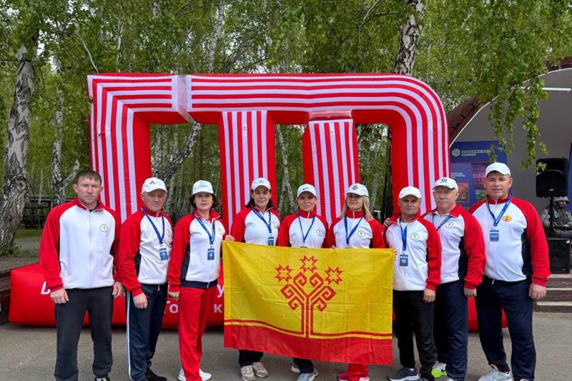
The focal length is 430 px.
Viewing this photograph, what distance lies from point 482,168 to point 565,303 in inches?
222

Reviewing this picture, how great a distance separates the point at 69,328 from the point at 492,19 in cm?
602

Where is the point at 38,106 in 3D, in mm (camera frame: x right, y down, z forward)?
(-4462, -1520, 7715)

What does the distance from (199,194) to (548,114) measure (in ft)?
36.7

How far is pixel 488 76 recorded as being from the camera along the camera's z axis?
5.87 meters

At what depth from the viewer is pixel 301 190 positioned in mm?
3951

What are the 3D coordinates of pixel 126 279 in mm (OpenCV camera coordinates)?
(-1278, 709, 3426)

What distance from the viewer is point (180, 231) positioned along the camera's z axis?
140 inches

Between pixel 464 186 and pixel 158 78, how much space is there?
852 centimetres

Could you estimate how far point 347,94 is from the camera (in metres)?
5.00

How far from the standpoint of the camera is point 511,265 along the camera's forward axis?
3.57m

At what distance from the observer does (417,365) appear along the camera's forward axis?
13.6 feet

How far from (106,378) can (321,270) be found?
1990mm

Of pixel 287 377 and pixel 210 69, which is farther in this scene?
pixel 210 69

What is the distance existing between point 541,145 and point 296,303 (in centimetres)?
476

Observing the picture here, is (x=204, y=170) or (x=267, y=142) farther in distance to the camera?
(x=204, y=170)

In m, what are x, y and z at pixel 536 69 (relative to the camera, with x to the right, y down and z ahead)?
(3.29, -1.59, 5.63)

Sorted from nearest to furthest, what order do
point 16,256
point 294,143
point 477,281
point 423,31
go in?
point 477,281, point 16,256, point 423,31, point 294,143

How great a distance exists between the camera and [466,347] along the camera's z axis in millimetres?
3631

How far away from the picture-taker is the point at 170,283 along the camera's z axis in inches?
139

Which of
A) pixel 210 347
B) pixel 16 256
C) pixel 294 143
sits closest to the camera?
pixel 210 347

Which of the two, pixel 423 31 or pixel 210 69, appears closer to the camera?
pixel 210 69

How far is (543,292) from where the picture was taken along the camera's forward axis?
138 inches
